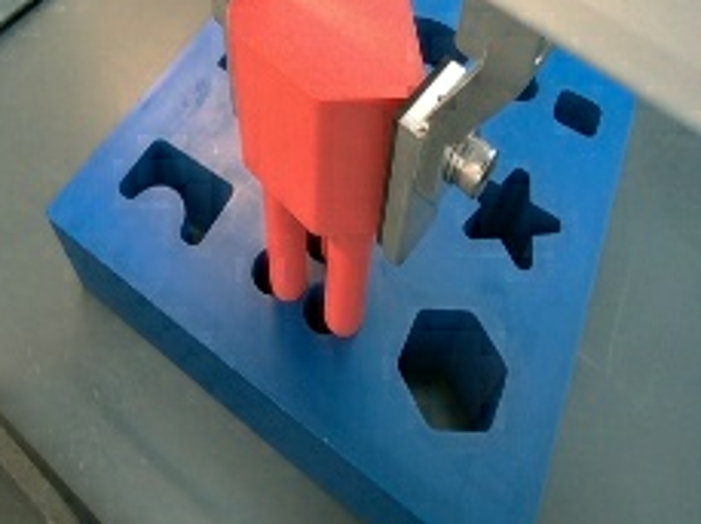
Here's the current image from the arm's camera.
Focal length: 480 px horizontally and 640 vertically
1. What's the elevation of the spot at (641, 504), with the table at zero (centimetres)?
0.0 cm
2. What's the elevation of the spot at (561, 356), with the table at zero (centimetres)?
5.0 cm
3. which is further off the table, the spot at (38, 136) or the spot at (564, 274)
the spot at (564, 274)
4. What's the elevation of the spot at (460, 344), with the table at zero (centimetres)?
3.4 cm
